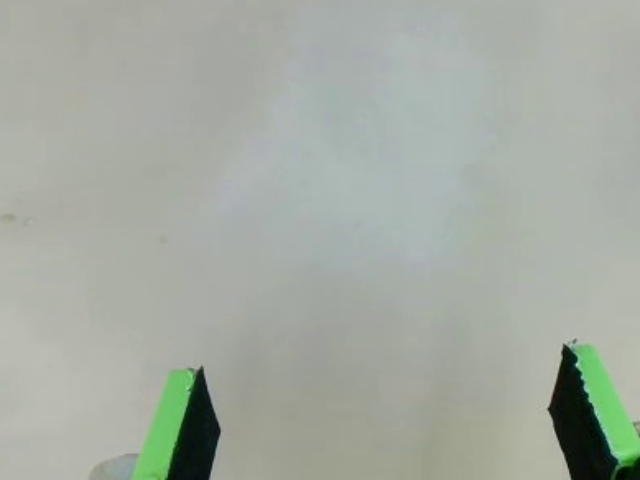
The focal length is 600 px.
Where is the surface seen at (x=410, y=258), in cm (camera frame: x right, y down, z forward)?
(4.6, 1.0, 30.1)

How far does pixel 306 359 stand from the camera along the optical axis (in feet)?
0.987

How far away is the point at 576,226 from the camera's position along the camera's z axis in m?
0.299

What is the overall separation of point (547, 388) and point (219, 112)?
227mm

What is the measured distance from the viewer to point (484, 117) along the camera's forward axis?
0.988ft

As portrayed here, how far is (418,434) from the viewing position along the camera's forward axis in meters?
0.298

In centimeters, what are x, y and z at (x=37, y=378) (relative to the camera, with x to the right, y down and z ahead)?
(-15.9, 7.8, 30.4)

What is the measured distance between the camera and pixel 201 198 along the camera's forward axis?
0.996ft

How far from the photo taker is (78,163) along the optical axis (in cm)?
30.6

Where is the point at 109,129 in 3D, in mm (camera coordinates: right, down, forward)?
(-114, -59, 306)

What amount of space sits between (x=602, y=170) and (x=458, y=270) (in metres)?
0.099

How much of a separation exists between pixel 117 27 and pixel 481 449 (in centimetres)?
30.5

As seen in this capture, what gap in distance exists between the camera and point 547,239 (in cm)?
29.9

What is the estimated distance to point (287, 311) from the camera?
0.301 metres

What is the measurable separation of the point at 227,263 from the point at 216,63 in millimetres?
106

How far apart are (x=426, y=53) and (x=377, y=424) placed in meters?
0.197

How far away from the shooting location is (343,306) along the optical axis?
30.1cm

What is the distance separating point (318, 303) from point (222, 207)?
2.71 inches
